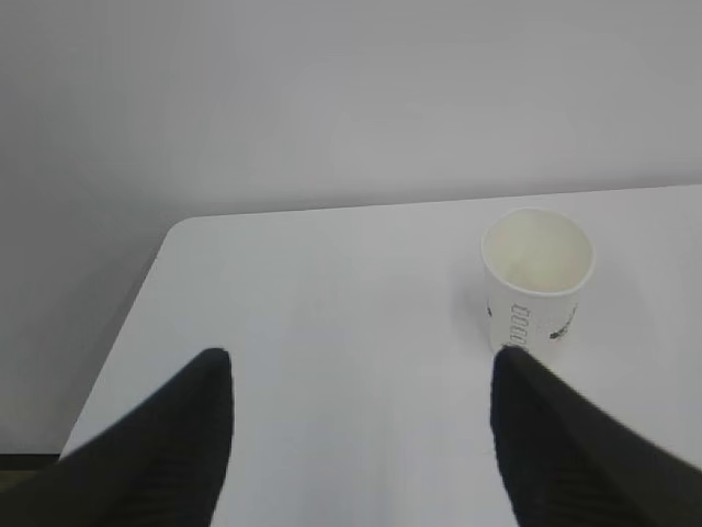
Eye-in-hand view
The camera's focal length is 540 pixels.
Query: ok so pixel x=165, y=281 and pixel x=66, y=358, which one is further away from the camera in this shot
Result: Pixel x=66, y=358
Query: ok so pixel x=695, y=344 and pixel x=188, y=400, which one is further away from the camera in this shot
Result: Pixel x=695, y=344
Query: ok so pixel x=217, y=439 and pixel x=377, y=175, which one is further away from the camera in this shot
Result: Pixel x=377, y=175
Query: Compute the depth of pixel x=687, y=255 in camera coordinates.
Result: 523 millimeters
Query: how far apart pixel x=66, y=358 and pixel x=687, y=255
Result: 989 millimeters
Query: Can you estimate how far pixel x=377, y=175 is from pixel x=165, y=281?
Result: 271 millimeters
